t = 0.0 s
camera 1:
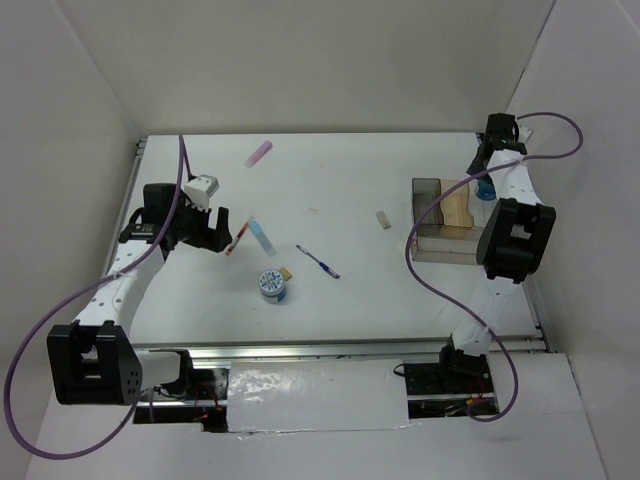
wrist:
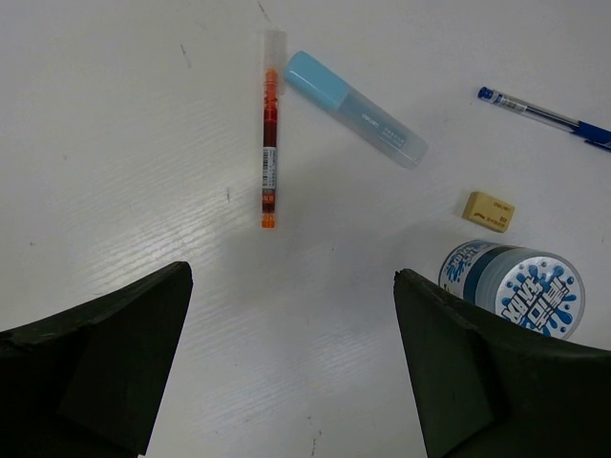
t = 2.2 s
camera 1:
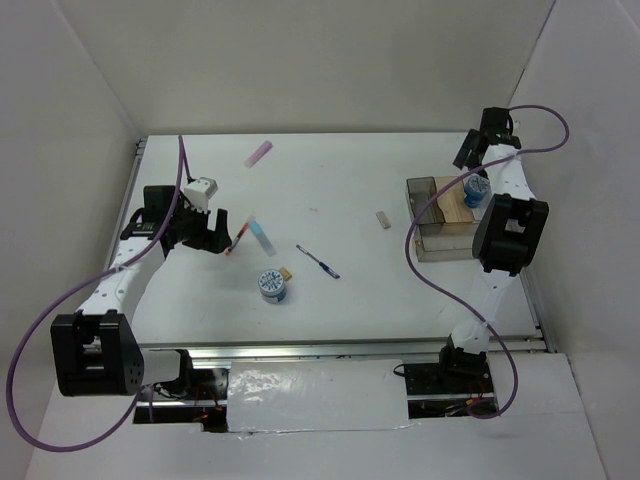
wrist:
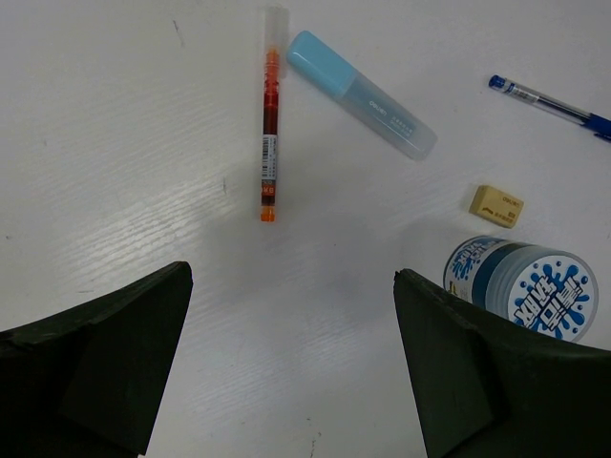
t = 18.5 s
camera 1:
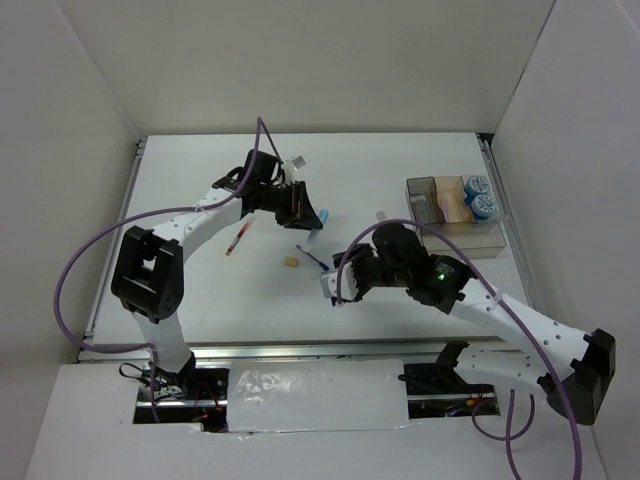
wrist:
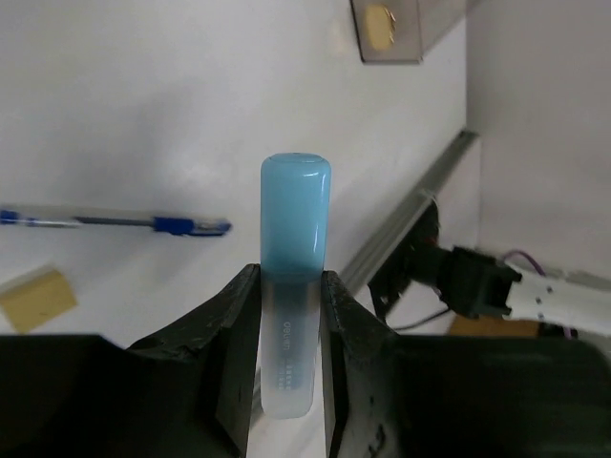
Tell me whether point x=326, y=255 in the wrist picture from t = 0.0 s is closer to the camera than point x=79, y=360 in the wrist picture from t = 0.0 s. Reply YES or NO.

NO

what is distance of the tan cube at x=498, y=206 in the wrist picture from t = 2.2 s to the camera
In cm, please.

Roughly 27.4 cm

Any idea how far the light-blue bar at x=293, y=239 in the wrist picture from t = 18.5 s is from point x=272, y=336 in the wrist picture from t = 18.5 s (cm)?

Roughly 4.1 cm

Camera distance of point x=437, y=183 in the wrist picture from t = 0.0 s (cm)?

Roughly 28.9 cm

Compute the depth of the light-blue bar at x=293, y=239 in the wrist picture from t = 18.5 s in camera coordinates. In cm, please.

Roughly 13.1 cm

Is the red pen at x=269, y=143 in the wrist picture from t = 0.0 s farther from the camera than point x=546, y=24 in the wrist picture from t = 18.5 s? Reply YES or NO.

NO

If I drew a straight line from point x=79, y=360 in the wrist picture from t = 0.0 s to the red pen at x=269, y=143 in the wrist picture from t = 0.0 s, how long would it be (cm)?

Roughly 20.9 cm

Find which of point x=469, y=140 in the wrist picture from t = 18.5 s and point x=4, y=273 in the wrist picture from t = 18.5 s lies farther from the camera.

Point x=469, y=140 in the wrist picture from t = 18.5 s

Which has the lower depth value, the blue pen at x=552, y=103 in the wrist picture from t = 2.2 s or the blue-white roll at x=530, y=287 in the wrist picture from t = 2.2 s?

The blue-white roll

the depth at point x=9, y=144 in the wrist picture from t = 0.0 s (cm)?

Roughly 25.3 cm

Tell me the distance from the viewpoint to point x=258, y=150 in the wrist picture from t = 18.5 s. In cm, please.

Roughly 31.1 cm

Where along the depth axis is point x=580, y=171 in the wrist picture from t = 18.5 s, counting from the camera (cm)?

Roughly 62.4 cm

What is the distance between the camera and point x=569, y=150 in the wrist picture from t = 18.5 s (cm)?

Roughly 61.5 cm

